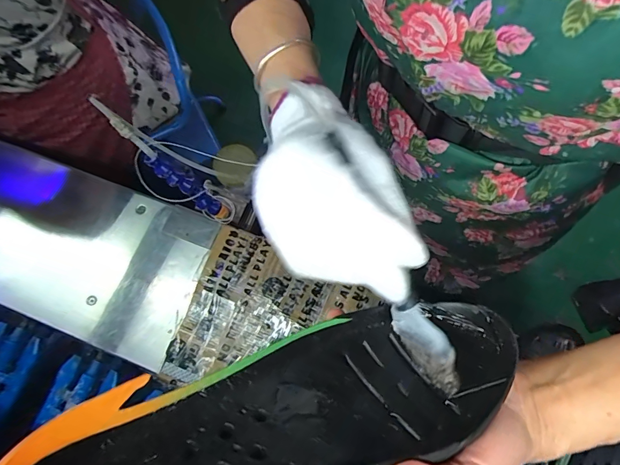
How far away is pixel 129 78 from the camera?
872mm

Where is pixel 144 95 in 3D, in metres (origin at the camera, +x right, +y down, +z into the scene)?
(-0.366, -0.307, 0.912)

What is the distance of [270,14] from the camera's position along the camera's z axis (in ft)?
1.027

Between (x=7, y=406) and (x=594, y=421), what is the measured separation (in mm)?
767

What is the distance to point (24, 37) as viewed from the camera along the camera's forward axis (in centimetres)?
70.4

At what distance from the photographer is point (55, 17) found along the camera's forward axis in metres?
0.703

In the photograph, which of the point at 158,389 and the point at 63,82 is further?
the point at 63,82

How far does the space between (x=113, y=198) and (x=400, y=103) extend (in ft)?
2.489

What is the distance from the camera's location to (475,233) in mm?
453

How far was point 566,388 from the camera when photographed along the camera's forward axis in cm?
22.2

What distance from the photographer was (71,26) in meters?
0.734

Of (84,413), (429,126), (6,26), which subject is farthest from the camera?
(6,26)

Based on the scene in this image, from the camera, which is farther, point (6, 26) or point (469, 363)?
point (6, 26)

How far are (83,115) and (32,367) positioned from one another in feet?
1.644

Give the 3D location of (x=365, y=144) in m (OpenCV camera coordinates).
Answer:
(0.035, -0.054, 0.236)

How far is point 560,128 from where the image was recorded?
0.733 ft

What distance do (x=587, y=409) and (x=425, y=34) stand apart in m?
0.235

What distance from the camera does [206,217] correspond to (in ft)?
2.067

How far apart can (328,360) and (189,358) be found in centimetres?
40.1

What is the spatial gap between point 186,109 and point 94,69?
0.757 ft

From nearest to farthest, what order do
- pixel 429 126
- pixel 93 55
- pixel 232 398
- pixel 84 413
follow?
pixel 84 413
pixel 232 398
pixel 429 126
pixel 93 55

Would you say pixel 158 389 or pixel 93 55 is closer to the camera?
pixel 158 389

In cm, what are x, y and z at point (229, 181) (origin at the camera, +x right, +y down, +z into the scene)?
(-13.5, -8.7, 68.0)
